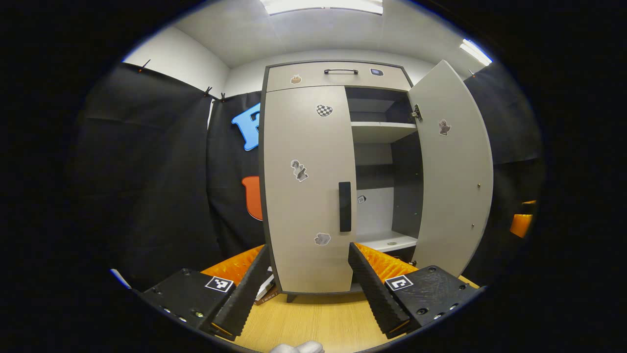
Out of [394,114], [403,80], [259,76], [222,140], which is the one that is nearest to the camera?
[403,80]

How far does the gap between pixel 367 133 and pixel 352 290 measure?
0.666 meters

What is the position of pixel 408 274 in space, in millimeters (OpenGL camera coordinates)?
(63, -70, -69)

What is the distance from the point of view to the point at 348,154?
0.407 metres

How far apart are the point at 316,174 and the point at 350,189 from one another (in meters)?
0.100

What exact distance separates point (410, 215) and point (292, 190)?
457 millimetres

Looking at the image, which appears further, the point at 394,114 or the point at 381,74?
the point at 394,114

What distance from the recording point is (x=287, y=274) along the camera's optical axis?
43.6cm

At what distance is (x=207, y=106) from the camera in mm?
785

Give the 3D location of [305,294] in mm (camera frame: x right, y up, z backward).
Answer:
(-22, -495, -440)

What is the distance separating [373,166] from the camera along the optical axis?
0.669 meters

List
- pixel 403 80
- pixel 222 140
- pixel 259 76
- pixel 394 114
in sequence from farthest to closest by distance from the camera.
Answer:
1. pixel 259 76
2. pixel 222 140
3. pixel 394 114
4. pixel 403 80

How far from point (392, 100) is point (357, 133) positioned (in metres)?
0.230

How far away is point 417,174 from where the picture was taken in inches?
17.92

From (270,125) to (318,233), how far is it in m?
0.371

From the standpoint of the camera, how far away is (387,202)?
66.5 centimetres

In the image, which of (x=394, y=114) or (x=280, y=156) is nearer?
(x=280, y=156)

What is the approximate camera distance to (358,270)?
11.1 cm

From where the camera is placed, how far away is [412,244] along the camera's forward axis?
1.349ft

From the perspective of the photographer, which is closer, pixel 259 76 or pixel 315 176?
pixel 315 176

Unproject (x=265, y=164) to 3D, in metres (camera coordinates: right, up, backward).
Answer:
(-0.126, 0.045, -0.415)

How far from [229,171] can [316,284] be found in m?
0.835

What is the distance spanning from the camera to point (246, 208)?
88.1 cm
